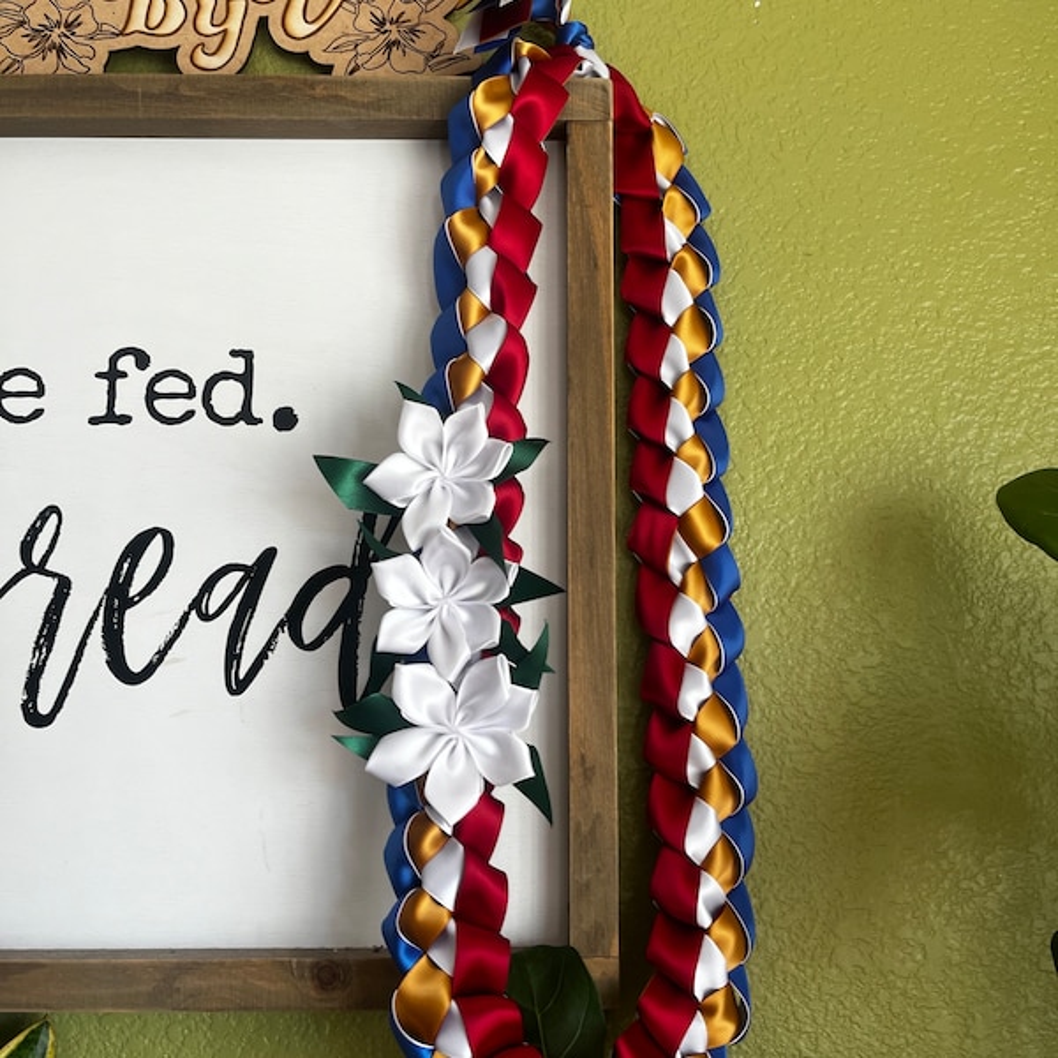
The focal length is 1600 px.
the green fabric leaf located at (353, 484) width (real): 1.9cm.
width of the white fabric flower located at (457, 734) in scene: 6.4cm.
the white fabric flower located at (457, 734) depth value: 61.6cm.
direct distance the white fabric flower located at (457, 734)–the green fabric leaf located at (353, 484): 10.6cm.
